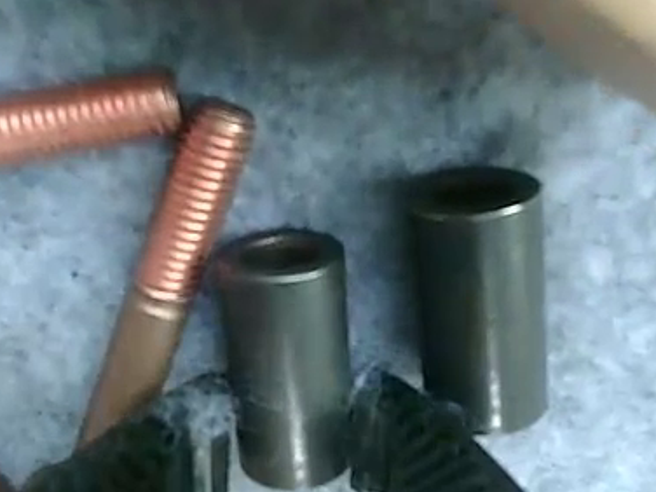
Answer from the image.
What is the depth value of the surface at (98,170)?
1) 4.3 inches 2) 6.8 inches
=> 1
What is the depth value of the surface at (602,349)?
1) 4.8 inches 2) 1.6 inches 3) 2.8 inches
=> 1
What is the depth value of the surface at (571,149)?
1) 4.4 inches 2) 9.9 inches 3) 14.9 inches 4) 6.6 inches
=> 1
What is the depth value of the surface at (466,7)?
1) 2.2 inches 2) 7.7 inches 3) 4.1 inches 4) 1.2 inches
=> 3
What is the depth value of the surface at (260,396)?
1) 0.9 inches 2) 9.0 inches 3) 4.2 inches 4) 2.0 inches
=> 3
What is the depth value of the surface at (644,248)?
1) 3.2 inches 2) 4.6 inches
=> 2
